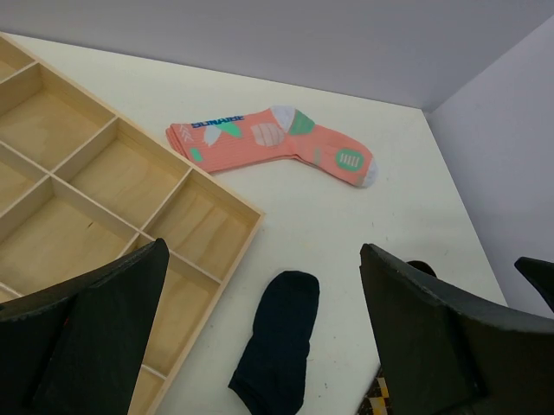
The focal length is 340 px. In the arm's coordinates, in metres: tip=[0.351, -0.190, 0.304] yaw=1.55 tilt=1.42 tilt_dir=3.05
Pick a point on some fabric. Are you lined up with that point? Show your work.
Fabric: pixel (278, 133)
Going straight down, the gripper lands at: (154, 338)
Offset right in the image ≈ 0.132 m
Offset up in the image ≈ 0.330 m
Image right, in the arm's axes = (cos(yaw), sin(yaw)) = (cos(1.55), sin(1.55)) = (0.021, 1.000)
Image up, in the arm's axes = (-sin(yaw), cos(yaw)) = (-1.000, 0.021)
Move = offset right × image right + offset up × image up = 0.132 × (0.021, 1.000) + 0.330 × (-1.000, 0.021) = (-0.327, 0.139) m
New position = tip + move = (0.351, -0.190) + (-0.327, 0.139) = (0.024, -0.051) m
Distance to move = √((-0.327)² + 0.139²) = 0.355 m
Lined up (within 0.02 m)? 0.355 ≥ 0.02, so no
